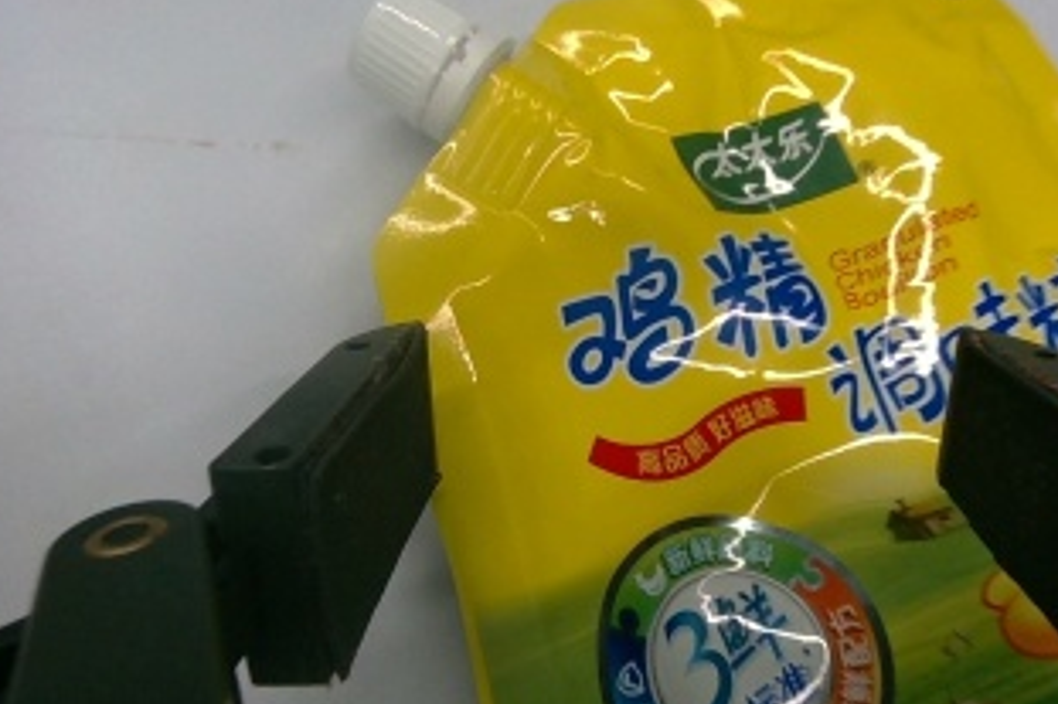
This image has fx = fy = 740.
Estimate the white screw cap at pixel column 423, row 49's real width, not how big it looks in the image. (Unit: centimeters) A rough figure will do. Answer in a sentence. Edge to edge, the white screw cap at pixel column 423, row 49 spans 2 centimeters.
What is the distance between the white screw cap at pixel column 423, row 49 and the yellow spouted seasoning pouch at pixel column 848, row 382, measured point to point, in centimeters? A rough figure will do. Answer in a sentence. The distance separating the white screw cap at pixel column 423, row 49 and the yellow spouted seasoning pouch at pixel column 848, row 382 is roughly 9 centimeters.
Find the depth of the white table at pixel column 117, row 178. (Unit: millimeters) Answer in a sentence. The white table at pixel column 117, row 178 sits 133 millimeters from the camera.
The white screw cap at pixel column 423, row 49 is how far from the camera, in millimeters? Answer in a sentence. The z-distance from the camera to the white screw cap at pixel column 423, row 49 is 121 millimeters.
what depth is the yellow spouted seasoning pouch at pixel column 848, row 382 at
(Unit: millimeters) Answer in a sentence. The yellow spouted seasoning pouch at pixel column 848, row 382 is at a depth of 127 millimeters.
